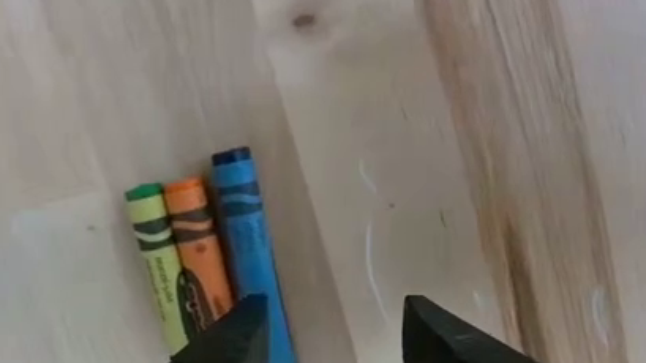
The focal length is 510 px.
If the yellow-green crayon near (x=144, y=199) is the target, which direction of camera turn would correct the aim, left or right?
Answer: Left
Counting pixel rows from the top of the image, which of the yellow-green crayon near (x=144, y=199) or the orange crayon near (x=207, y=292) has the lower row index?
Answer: The yellow-green crayon
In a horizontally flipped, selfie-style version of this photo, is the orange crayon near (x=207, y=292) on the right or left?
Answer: Right
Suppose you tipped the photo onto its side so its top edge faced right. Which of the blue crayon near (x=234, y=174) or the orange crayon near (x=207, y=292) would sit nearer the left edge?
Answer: The orange crayon
